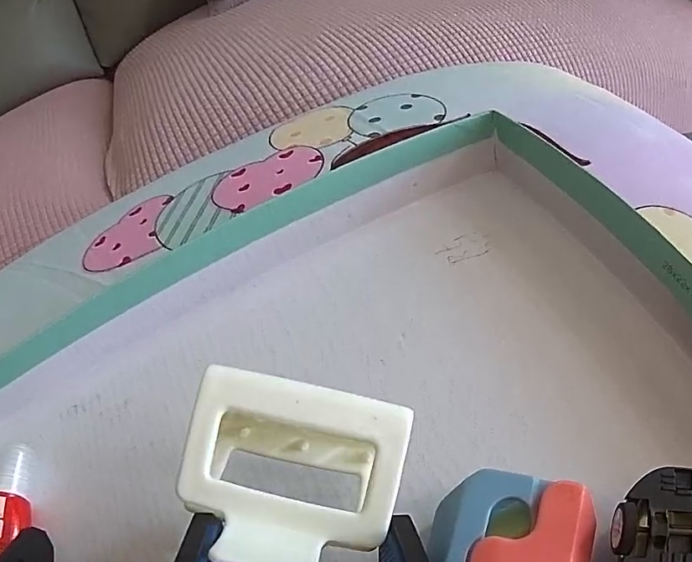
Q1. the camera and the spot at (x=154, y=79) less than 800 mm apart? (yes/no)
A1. yes

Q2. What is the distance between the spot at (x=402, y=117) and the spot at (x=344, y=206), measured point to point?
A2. approximately 105 mm

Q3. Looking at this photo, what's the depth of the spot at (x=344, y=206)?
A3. approximately 216 mm

